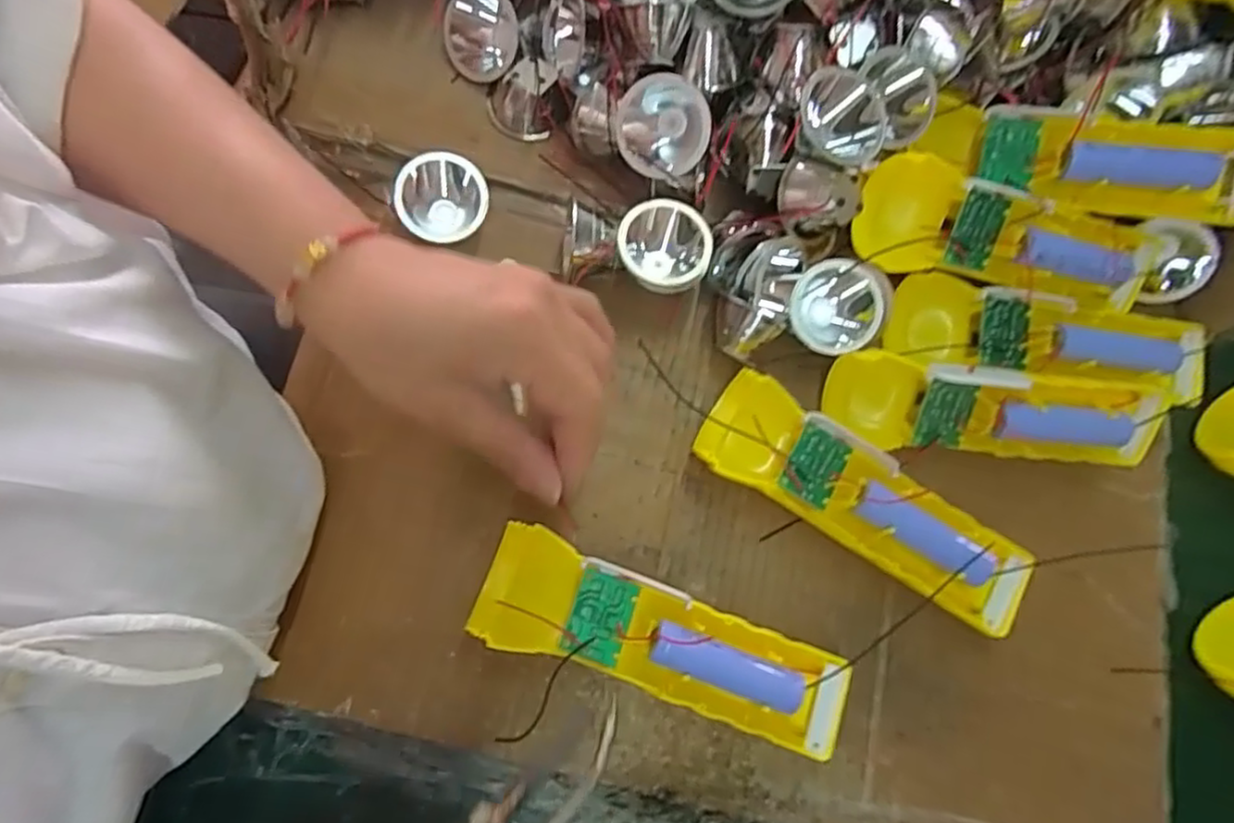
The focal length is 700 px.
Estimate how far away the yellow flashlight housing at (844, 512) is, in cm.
32.1
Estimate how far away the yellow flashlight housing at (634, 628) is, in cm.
29.8
